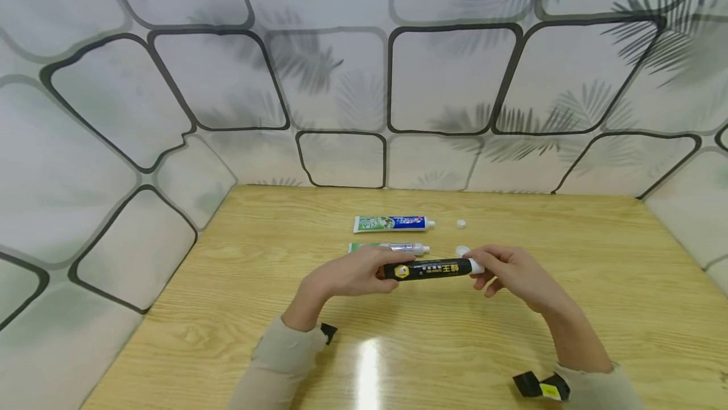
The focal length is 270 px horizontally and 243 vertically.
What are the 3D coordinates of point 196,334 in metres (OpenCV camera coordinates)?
(-0.278, 0.241, 0.456)

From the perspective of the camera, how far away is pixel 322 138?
58.0 centimetres

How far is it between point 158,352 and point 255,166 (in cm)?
43.4

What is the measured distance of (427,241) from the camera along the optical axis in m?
0.568

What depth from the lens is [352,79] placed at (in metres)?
0.467

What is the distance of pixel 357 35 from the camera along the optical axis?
0.411 meters

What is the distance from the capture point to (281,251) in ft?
1.878

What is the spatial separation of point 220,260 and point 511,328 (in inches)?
21.83

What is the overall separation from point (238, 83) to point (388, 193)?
1.341 ft

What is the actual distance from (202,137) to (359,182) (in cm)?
35.8

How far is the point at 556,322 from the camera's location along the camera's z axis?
0.330m

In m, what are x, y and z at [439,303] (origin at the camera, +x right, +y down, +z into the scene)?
(0.135, 0.193, 0.481)

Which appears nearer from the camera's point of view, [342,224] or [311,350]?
[311,350]

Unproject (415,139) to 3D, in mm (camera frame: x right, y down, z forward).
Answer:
(107, -146, 556)

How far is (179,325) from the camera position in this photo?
1.539 feet

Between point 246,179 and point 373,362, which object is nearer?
point 373,362

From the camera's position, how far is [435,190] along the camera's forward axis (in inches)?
27.09

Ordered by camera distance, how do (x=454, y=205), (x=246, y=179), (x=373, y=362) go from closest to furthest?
(x=373, y=362) < (x=454, y=205) < (x=246, y=179)

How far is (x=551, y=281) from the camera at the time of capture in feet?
1.115

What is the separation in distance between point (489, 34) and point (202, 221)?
2.184 ft

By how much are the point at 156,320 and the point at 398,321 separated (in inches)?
16.55

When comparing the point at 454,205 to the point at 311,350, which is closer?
the point at 311,350

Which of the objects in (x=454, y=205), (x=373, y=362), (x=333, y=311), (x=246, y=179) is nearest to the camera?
(x=373, y=362)
